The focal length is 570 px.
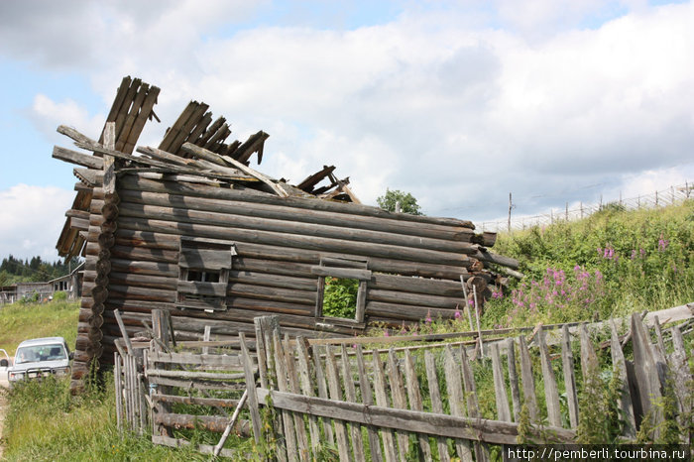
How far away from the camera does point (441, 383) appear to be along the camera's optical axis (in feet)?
22.0

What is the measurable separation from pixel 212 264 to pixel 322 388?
733 centimetres

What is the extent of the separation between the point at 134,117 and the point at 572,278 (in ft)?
32.3

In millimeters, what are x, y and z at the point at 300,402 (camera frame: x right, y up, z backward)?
(-417, -1546, -5121)

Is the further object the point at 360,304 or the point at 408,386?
the point at 360,304

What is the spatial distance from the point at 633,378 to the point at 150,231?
10.3m

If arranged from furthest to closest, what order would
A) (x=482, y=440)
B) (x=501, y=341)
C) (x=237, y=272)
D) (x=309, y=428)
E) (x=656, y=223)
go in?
(x=656, y=223) → (x=237, y=272) → (x=501, y=341) → (x=309, y=428) → (x=482, y=440)

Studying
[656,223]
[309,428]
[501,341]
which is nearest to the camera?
[309,428]

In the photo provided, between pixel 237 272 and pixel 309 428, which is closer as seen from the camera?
pixel 309 428

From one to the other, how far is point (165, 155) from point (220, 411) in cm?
739

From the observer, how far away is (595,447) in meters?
3.46

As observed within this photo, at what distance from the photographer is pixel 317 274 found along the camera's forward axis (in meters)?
12.0

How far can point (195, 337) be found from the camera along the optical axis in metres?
11.8

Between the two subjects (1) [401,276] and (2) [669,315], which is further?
(1) [401,276]

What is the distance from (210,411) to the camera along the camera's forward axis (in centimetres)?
673

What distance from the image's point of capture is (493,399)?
4266mm

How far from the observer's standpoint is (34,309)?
40969mm

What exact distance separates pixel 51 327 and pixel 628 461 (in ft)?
117

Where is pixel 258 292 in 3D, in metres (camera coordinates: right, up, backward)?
(-1.88, -1.31, -11.99)

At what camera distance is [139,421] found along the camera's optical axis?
7.44 metres

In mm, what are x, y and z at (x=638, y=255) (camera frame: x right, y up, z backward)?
(5813, -484, -11281)

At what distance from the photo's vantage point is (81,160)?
11828 mm

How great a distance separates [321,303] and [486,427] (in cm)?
843
